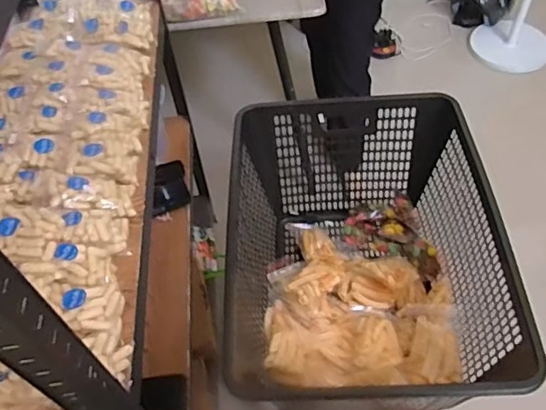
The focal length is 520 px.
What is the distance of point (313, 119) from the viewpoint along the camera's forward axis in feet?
3.35

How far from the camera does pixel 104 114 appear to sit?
2.715 ft

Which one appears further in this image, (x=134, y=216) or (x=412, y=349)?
(x=412, y=349)

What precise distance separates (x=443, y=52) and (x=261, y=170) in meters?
1.31

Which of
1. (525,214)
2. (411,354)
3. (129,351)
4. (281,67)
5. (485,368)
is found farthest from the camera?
(525,214)

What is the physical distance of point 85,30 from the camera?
98.3 centimetres

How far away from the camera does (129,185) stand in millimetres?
796

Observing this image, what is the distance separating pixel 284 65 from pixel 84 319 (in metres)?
0.98

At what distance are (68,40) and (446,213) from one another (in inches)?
30.94

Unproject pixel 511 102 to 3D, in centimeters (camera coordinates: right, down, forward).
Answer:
(98.6, -42.5, 213.7)

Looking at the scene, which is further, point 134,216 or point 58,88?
point 58,88

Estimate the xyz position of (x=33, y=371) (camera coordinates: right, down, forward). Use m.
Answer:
(-0.204, 0.142, 0.454)

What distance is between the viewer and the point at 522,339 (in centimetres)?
73.0

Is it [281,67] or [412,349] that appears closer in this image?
[412,349]

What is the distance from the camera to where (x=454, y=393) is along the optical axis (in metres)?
0.67

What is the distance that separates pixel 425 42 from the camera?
211.1 cm

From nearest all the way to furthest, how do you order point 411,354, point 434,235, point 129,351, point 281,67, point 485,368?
point 129,351 → point 485,368 → point 411,354 → point 434,235 → point 281,67

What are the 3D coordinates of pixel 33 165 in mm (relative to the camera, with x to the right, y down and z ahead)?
(-358, -60, 784)

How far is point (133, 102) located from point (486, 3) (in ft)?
5.68

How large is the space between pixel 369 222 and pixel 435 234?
0.15m

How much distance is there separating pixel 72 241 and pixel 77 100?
283 millimetres

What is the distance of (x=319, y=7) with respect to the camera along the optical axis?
3.936 feet

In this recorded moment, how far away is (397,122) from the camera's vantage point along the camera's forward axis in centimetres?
99.7
